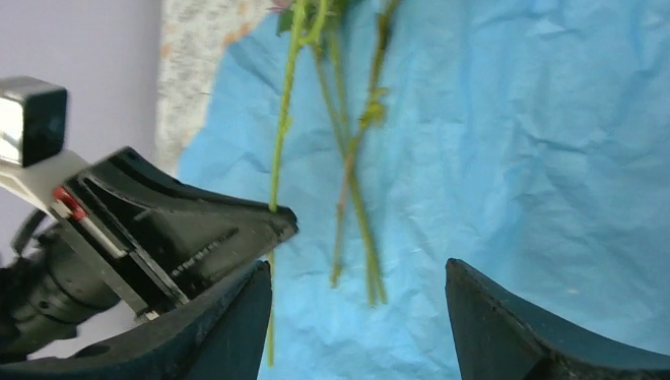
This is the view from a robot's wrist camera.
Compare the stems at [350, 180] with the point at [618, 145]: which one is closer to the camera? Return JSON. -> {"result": "point at [618, 145]"}
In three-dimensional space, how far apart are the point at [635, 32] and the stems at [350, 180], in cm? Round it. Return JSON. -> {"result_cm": 25}
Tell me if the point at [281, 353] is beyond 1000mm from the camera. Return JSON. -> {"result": false}
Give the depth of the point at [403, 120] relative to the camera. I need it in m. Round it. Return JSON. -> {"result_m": 0.38}
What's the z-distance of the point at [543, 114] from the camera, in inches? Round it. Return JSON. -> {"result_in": 11}
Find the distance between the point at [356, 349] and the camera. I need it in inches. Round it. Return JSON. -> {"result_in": 16}
